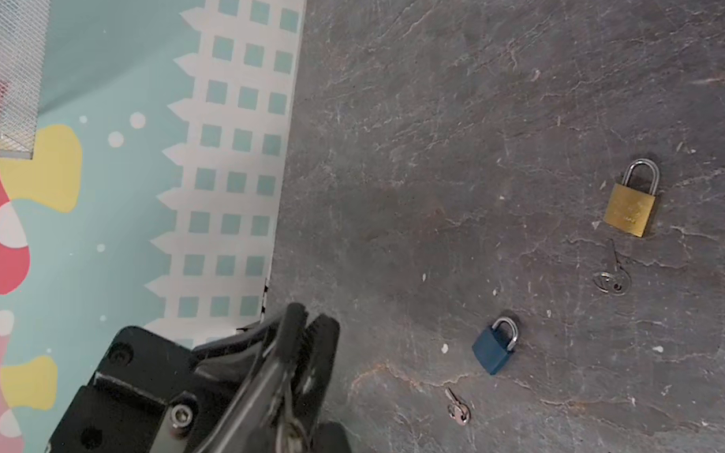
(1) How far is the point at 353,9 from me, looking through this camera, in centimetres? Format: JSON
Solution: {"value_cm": 61.1}
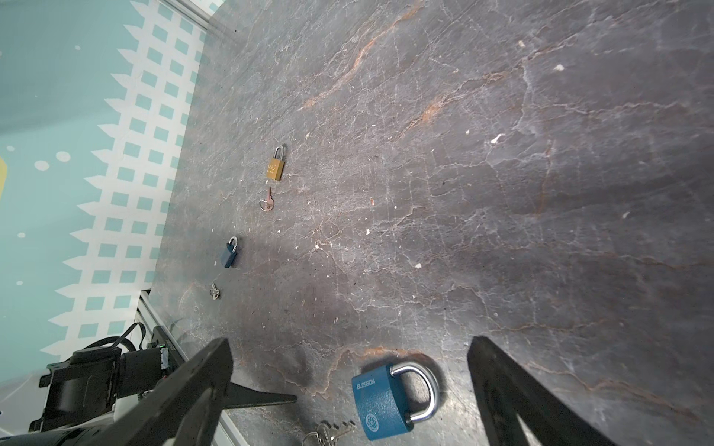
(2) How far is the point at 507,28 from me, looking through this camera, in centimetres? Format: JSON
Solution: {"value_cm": 16.9}
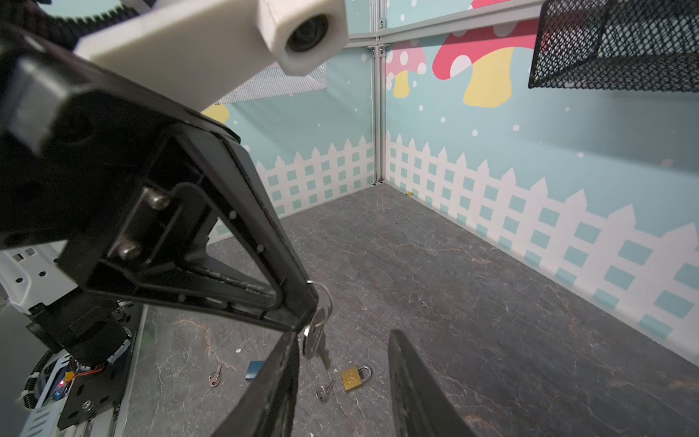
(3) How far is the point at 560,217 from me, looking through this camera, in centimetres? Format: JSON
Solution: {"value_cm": 46.3}
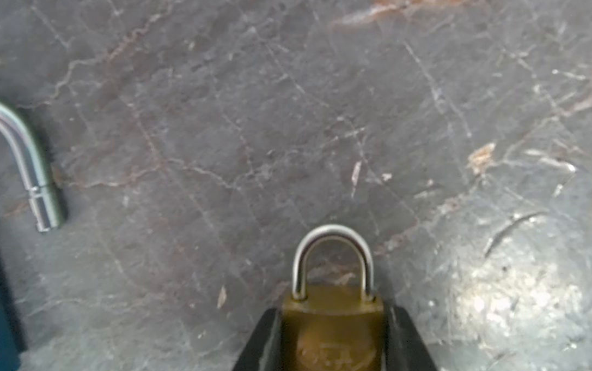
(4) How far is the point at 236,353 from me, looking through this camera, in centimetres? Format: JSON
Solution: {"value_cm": 11.2}
